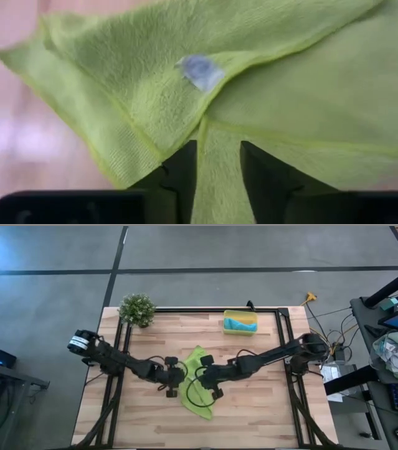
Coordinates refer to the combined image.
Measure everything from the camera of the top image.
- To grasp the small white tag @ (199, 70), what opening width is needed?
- Just about 2.2 cm.
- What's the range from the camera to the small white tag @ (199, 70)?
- Approximately 15.0 cm.
